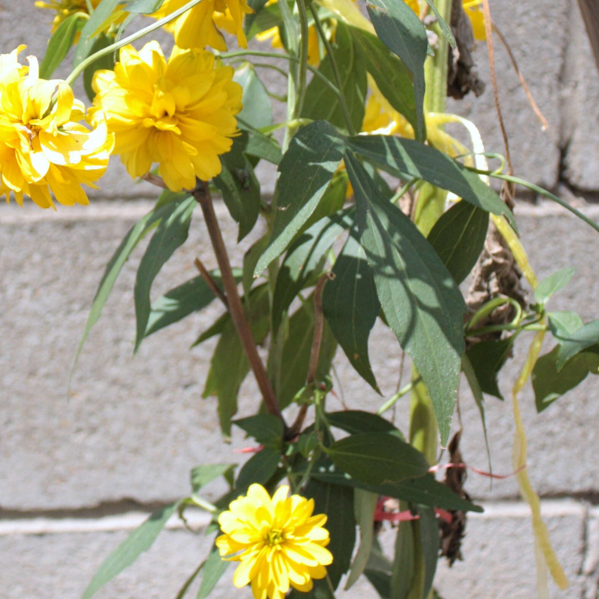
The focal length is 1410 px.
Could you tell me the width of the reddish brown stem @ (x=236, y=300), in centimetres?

0.7 cm

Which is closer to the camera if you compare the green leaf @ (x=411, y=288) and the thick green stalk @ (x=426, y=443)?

the green leaf

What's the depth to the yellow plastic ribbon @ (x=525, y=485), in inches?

29.7 in

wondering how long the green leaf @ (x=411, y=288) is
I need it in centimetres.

14.1 cm

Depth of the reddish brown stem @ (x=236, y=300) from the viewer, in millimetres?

704 mm

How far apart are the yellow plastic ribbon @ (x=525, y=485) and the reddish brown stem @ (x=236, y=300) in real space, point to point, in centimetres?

19.5 cm

